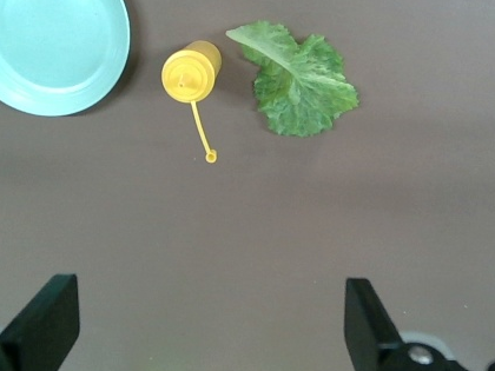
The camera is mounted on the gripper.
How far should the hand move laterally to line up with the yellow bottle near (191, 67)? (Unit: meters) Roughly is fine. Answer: left 0.03
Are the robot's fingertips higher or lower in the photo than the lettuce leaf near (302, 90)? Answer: lower
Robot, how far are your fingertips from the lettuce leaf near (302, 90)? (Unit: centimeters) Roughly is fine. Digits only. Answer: 39
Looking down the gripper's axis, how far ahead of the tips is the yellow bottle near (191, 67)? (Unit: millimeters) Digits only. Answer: 242
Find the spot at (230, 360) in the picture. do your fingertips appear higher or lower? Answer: higher
